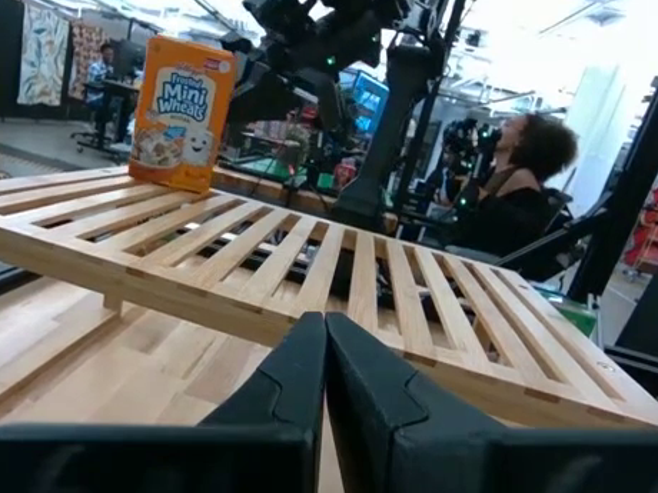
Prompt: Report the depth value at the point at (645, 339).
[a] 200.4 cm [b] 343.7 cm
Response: b

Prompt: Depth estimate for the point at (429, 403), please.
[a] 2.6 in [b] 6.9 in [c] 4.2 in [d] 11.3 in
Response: a

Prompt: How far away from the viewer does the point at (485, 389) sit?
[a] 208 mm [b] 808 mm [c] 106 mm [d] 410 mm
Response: a

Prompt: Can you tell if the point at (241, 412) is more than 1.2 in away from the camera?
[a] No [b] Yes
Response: b

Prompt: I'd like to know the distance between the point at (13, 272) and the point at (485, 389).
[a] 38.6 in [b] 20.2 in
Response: b

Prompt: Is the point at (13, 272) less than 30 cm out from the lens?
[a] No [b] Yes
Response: a

